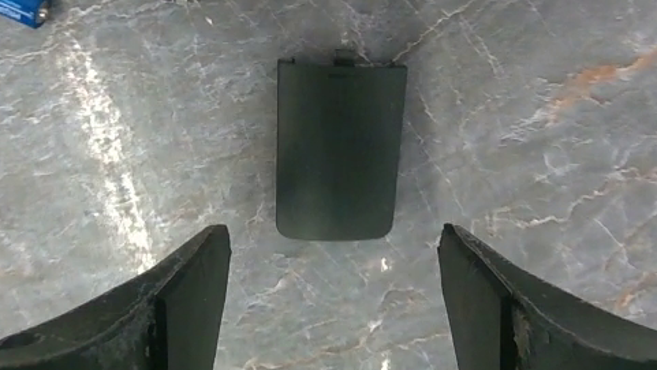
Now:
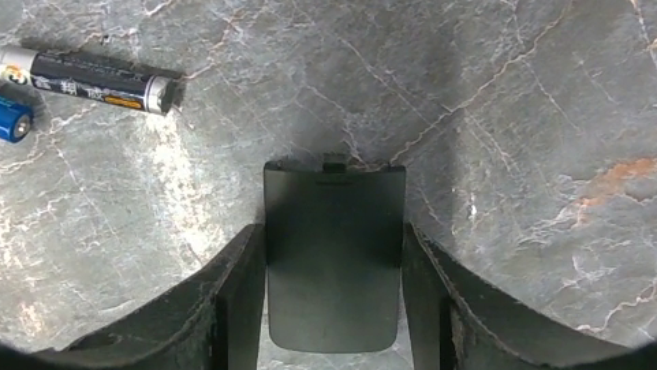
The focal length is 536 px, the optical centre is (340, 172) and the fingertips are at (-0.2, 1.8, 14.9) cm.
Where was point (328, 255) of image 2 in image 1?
[335, 145]
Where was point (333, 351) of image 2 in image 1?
[335, 239]
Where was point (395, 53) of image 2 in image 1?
out of view
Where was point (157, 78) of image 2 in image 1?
out of view
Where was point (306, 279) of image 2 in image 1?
[314, 168]
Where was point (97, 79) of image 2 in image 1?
out of view
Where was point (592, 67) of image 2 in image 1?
out of view
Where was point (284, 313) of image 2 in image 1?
[290, 204]
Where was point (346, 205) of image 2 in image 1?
[354, 98]
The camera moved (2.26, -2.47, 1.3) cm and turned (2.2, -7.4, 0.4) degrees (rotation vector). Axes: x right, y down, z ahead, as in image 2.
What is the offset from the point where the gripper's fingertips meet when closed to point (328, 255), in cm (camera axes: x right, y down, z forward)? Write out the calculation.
Same point in image 1: (335, 145)
Lens distortion: small
Without the rotation = (335, 145) rotated by (-2.2, 7.4, -0.4) degrees = (404, 165)
Disparity in y = 165 - 255 = -90 px
Pixels from centre = 165 - 172 = -7 px
Depth = (focal length × move down - pixels from centre × move ahead) / disparity = (536 × (-2.47) - (-7) × 1.3) / (-90) = (-1323.92 - (-9.1)) / (-90) = -1314.82 / (-90) = 14.6 cm
Right of the camera = (x - centre x) × depth / focal length = (328 - 340) × 14.6 / 536 = -0.3 cm
Down from the camera = (y - centre y) × depth / focal length = (255 - 172) × 14.6 / 536 = 2.3 cm
From the fingertips = (right, down, depth) - fingertips = (-0.3, 2.3, 14.6) - (-0.2, 1.8, 14.9) = (-0.1, 0.5, -0.3) cm
Between the fingers? yes
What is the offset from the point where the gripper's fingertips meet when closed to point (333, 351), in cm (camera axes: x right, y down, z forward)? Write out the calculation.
Same point in image 1: (335, 239)
Lens distortion: small
Without the rotation = (335, 239) rotated by (-2.2, 7.4, -0.4) degrees = (405, 260)
Disparity in y = 260 - 351 = -91 px
Pixels from centre = 260 - 172 = 88 px
Depth = (focal length × move down - pixels from centre × move ahead) / disparity = (536 × (-2.47) - 88 × 1.3) / (-91) = (-1323.92 - 114.4) / (-91) = -1438.32 / (-91) = 15.8 cm
Right of the camera = (x - centre x) × depth / focal length = (333 - 340) × 15.8 / 536 = -0.2 cm
Down from the camera = (y - centre y) × depth / focal length = (351 - 172) × 15.8 / 536 = 5.3 cm
From the fingertips = (right, down, depth) - fingertips = (-0.2, 5.3, 15.8) - (-0.2, 1.8, 14.9) = (0.0, 3.5, 0.9) cm
Between the fingers? no
